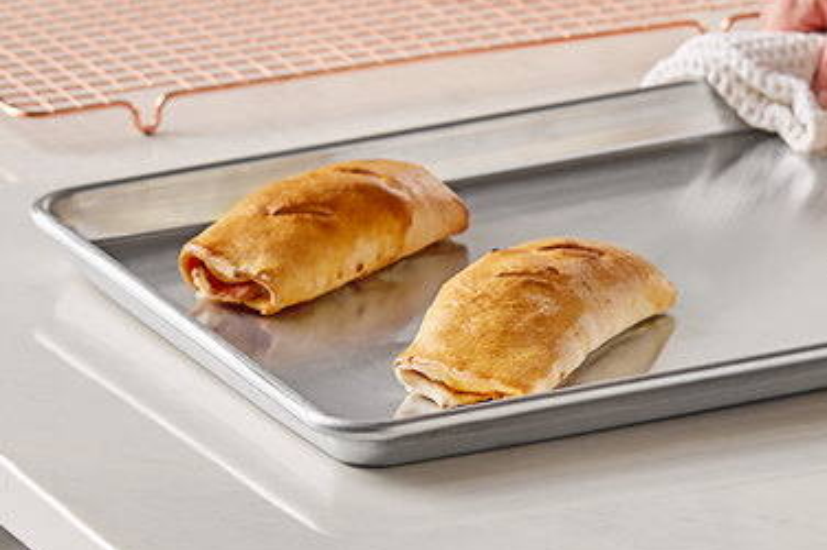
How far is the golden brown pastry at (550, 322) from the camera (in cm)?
163.3
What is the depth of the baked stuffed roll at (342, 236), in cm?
176.6
